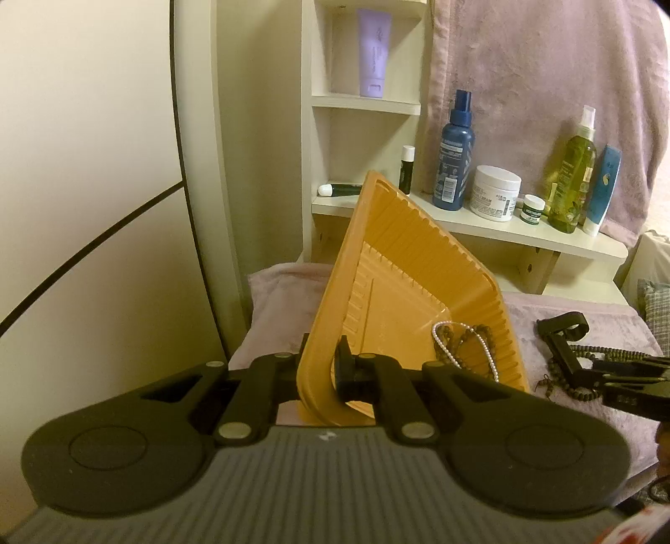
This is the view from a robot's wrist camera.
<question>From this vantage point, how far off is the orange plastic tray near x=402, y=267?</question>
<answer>Around 34.6 centimetres.</answer>
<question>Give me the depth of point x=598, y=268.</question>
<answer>It's roughly 41.3 centimetres from the lens.</answer>
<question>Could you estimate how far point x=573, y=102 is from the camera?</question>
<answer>The depth is 28.3 centimetres.</answer>
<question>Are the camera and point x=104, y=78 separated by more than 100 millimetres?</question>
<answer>yes</answer>
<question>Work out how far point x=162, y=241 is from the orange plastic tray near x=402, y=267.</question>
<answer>Straight line: 33.6 centimetres.</answer>
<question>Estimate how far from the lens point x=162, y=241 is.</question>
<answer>Roughly 41.3 centimetres from the viewpoint.</answer>
